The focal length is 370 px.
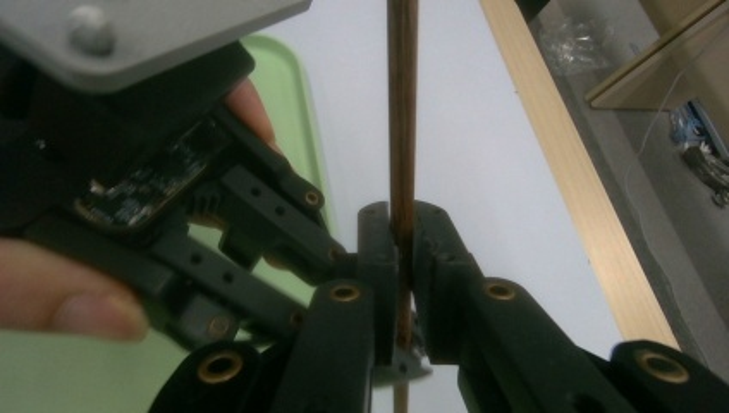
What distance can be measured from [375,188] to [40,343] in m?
0.235

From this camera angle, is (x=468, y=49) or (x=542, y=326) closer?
(x=542, y=326)

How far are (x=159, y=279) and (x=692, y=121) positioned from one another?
7.850ft

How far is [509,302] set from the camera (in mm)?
80

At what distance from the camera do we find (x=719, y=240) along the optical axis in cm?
148.3

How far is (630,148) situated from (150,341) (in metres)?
1.814

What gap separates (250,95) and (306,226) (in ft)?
0.154

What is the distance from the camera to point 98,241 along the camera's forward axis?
0.079 meters

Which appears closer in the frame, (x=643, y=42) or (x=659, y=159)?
(x=659, y=159)

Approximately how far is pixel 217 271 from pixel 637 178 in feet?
5.815

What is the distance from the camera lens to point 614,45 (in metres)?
1.786

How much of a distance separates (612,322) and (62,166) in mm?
402

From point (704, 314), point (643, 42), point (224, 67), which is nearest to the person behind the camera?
point (224, 67)

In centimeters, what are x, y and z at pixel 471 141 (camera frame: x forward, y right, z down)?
(36.7, 10.7, -6.5)

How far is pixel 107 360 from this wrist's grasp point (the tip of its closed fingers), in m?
0.197

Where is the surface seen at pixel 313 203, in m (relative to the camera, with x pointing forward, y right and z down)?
(0.128, -0.017, -0.001)

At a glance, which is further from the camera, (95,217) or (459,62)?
(459,62)

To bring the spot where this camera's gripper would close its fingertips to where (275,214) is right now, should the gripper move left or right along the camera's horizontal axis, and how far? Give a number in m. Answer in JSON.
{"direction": "left", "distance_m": 0.036}

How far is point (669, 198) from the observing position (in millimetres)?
1483

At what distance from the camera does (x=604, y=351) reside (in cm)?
31.9

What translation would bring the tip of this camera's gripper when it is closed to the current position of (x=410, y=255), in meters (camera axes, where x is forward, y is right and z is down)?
(0.002, 0.005, 0.006)

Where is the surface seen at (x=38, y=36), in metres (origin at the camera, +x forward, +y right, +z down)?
(0.050, -0.044, -0.023)

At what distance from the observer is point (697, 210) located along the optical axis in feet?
4.972

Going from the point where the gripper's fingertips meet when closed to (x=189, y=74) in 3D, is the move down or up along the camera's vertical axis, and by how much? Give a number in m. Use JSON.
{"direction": "up", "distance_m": 0.039}

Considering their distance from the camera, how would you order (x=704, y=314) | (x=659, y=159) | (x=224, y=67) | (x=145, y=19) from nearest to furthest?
(x=145, y=19)
(x=224, y=67)
(x=704, y=314)
(x=659, y=159)

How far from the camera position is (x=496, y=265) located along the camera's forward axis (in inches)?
12.54

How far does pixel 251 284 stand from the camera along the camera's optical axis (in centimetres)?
9.7
